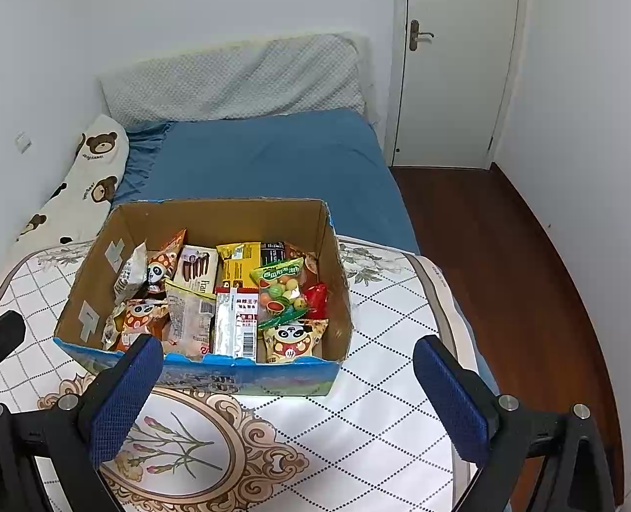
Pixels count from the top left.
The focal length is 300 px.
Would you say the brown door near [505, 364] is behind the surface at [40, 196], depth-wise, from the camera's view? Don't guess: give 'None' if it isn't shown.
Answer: None
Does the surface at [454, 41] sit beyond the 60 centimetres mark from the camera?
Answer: yes
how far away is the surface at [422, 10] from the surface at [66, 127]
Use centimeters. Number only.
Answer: 195.7
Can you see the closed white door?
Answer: yes
